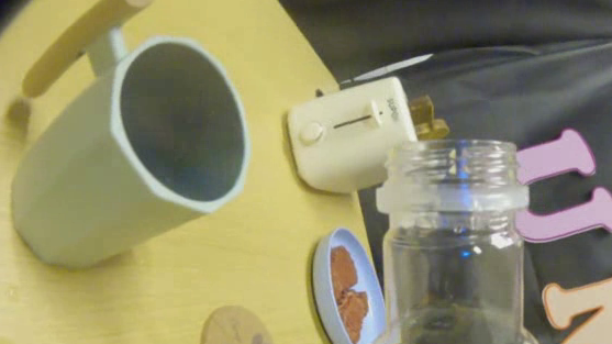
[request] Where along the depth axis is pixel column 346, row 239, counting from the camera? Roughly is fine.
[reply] 46 centimeters
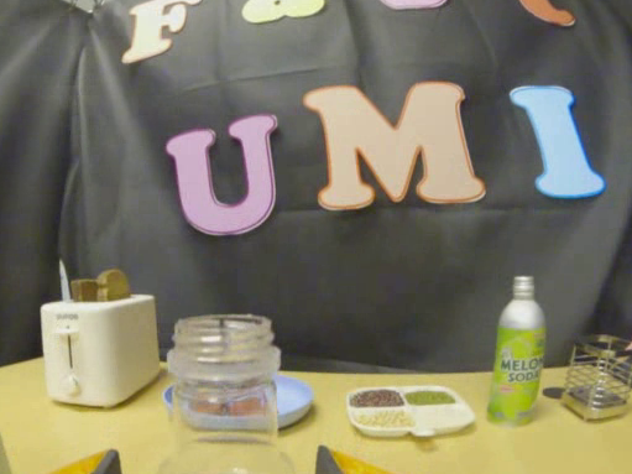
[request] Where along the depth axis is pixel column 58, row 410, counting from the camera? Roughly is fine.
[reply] 38 centimeters
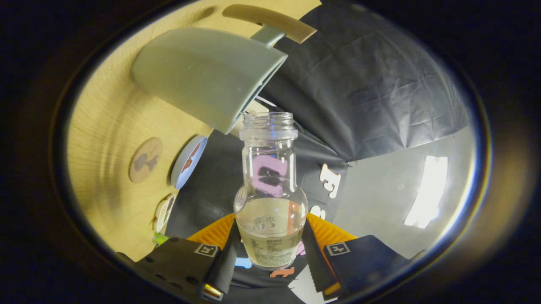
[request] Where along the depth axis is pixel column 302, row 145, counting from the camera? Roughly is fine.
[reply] 108 centimeters
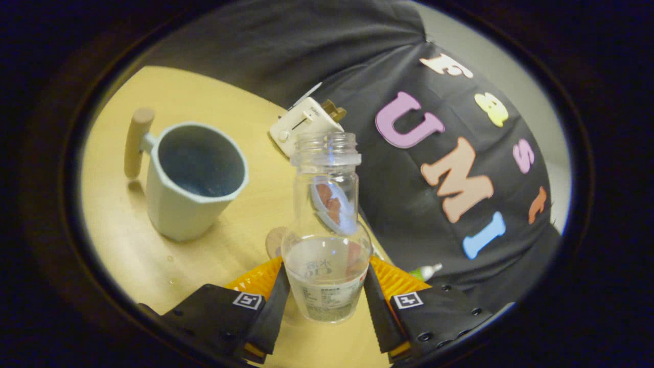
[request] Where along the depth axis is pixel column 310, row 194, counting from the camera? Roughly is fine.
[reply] 9 centimeters
